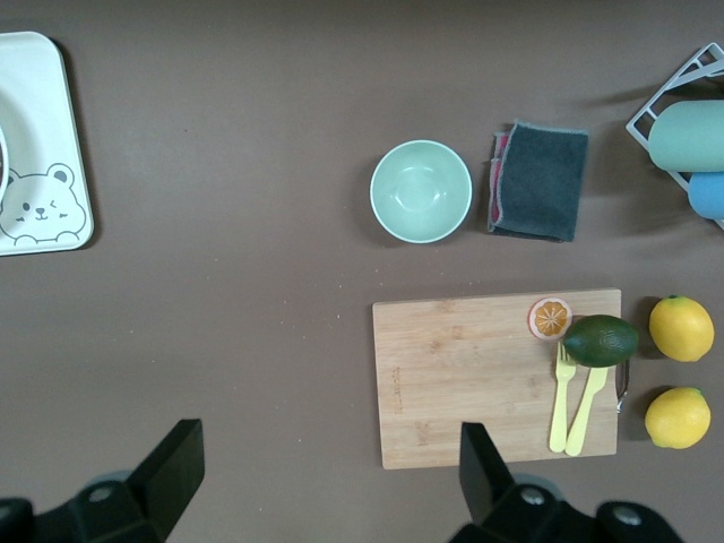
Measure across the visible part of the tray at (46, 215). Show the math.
Physical size ≈ 26.5 cm
Opposite edges: (46, 37), (46, 251)
Apparent size = 251 - 37 = 214 px
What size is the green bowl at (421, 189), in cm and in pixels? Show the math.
Physical size ≈ 12.0 cm
Opposite edges: (420, 140), (420, 242)
Apparent size = 242 - 140 = 102 px
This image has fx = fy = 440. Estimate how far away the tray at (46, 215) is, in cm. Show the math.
Distance = focal length · physical size / apparent size = 440 · 26.5 / 214 = 54.5 cm
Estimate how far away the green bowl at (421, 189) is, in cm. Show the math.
Distance = focal length · physical size / apparent size = 440 · 12.0 / 102 = 51.8 cm
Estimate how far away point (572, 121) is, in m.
0.553
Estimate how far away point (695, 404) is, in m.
0.559
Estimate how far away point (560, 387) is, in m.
0.588
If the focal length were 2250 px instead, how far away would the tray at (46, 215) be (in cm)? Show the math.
Distance = focal length · physical size / apparent size = 2250 · 26.5 / 214 = 278.6 cm
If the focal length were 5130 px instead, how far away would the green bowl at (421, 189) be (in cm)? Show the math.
Distance = focal length · physical size / apparent size = 5130 · 12.0 / 102 = 603.5 cm
